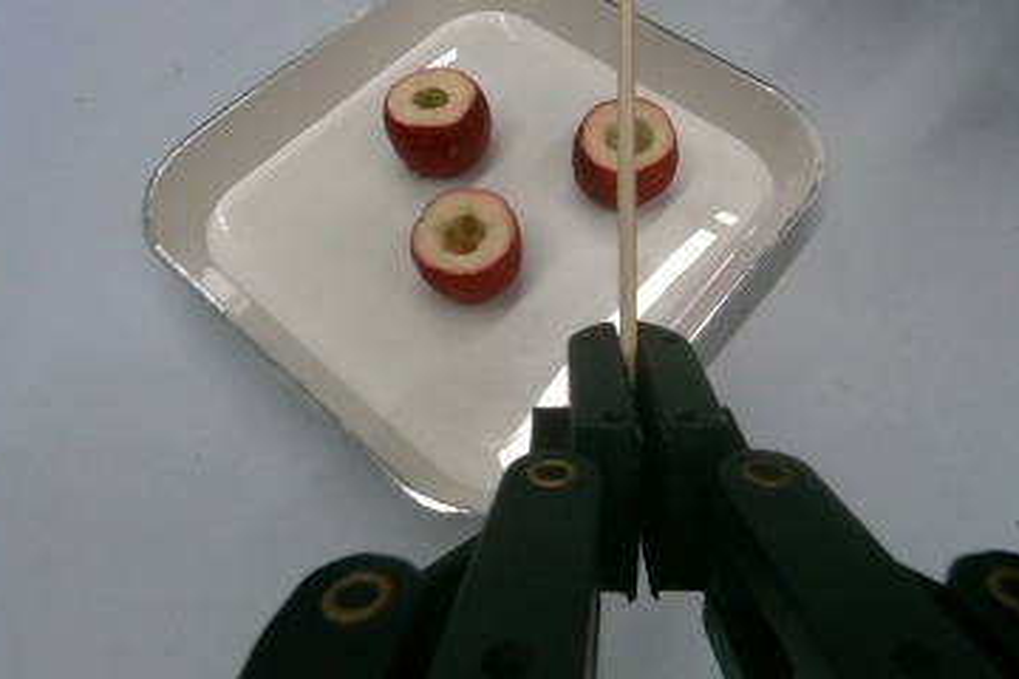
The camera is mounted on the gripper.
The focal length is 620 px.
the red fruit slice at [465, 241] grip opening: 28 millimeters.
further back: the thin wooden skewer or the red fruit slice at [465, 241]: The red fruit slice.
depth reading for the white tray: 187 millimeters.
